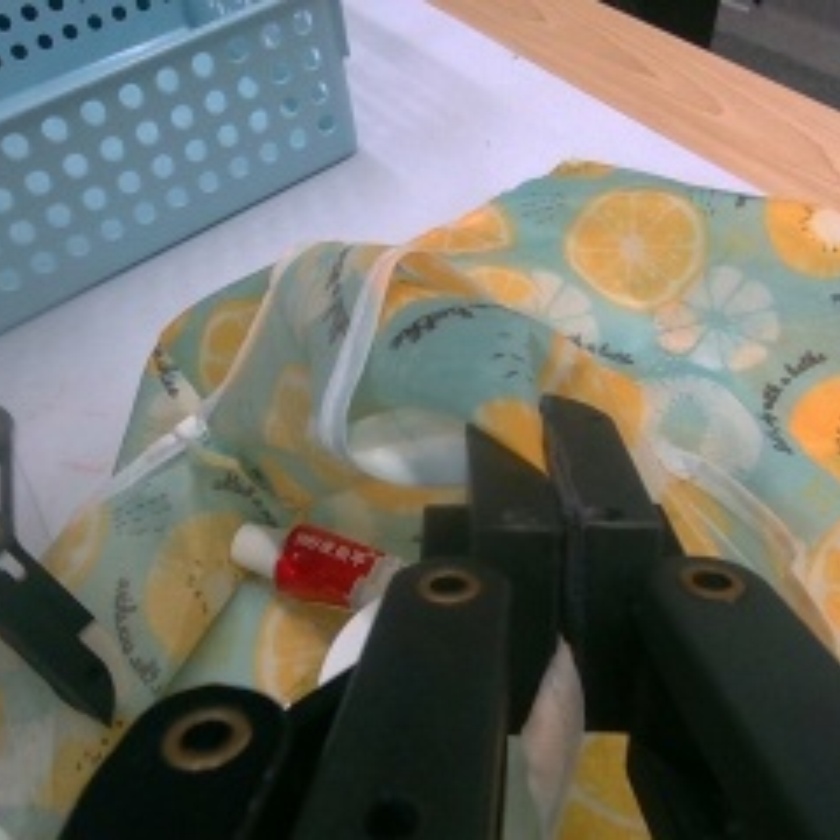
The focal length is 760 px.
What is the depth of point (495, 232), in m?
0.30
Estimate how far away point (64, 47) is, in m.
0.43
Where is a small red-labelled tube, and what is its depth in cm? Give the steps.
Pixel: (327, 568)
Opposite edges: (301, 599), (324, 530)
Span in pixels = √((324 − 301)² + (599 − 530)²) = 73 px
Real span ≈ 2.0 cm
Distance = focal length × real span ÷ span in pixels = 760 × 2.0 ÷ 73 = 20.8 cm
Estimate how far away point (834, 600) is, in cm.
20.9
